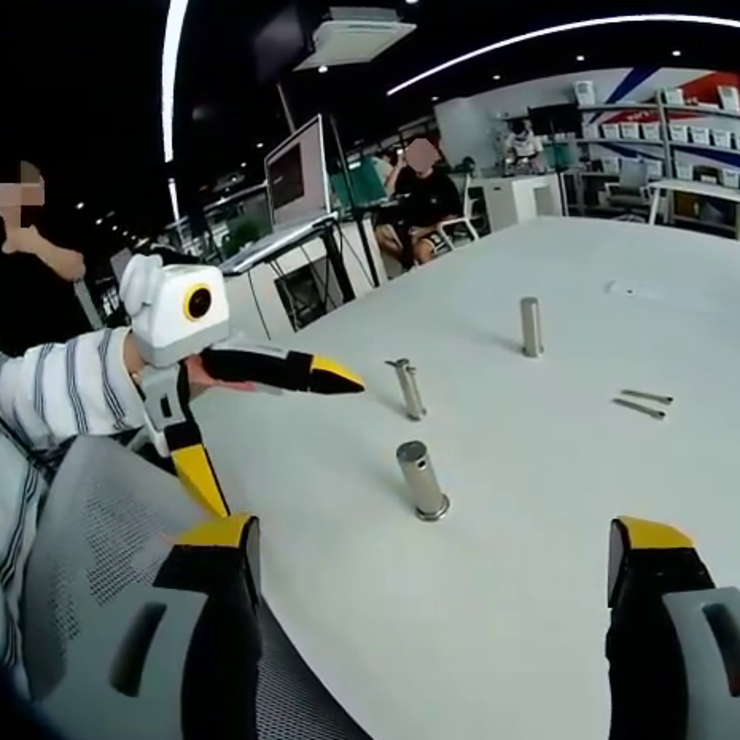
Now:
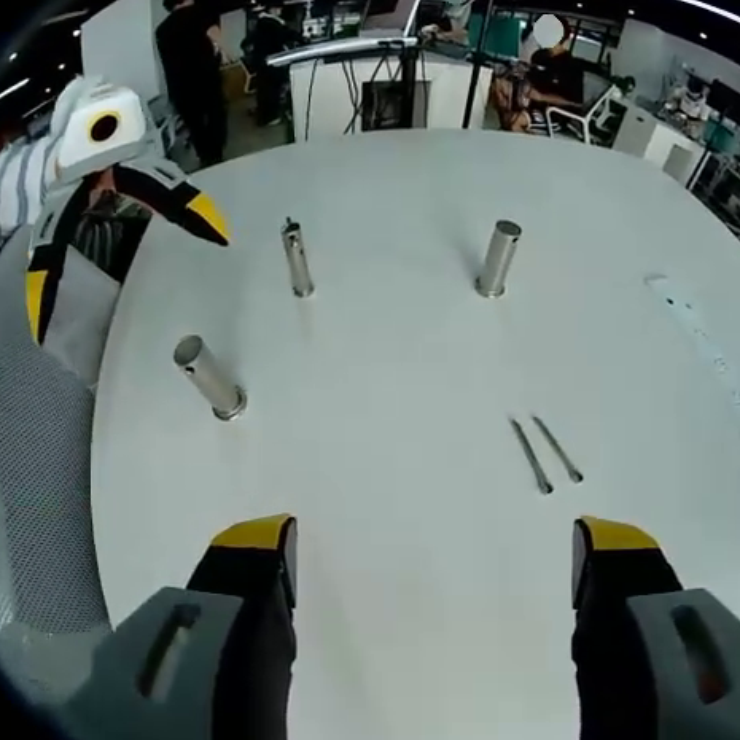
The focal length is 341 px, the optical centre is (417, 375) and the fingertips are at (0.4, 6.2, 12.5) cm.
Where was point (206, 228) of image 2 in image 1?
[340, 382]
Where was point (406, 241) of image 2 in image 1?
[456, 353]
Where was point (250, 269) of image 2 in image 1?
[356, 421]
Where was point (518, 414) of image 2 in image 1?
[614, 396]
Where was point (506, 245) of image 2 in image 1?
[533, 313]
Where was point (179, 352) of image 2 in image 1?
[409, 450]
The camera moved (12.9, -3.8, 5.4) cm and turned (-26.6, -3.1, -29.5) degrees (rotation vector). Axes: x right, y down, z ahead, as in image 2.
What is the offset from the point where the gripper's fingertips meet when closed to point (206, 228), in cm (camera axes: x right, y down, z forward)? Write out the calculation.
In image 1: (340, 382)
Lens distortion: too large to triangulate
Estimated depth ≈ 19.1 cm
Right of the camera ≈ -15.1 cm
Down from the camera ≈ -10.5 cm
From the fingertips = (right, down, depth) - fingertips = (-15.1, -10.5, 19.1) - (0.4, 6.2, 12.5) = (-15.5, -16.7, 6.6) cm
Between the fingers? no
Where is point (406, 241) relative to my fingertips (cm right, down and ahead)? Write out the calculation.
In image 1: (456, 353)
Lens distortion: small
Corrected for the turn = (456, 353) rotated by (26.6, 3.1, 29.5) degrees = (532, 216)
Disparity in x = 532 - 406 = 126 px
Pixels from centre = 532 - 417 = 115 px
Depth = (focal length · move right - pixels from centre · move ahead) / disparity = (341 · 12.9 - 115 · 5.4) / 126 = (4398.9 - 621) / 126 = 3777.9 / 126 = 30.0 cm
Right of the camera ≈ -1.0 cm
Down from the camera ≈ -12.5 cm
From the fingertips = (right, down, depth) - fingertips = (-1.0, -12.5, 30.0) - (0.4, 6.2, 12.5) = (-1.4, -18.7, 17.5) cm
Between the fingers? no
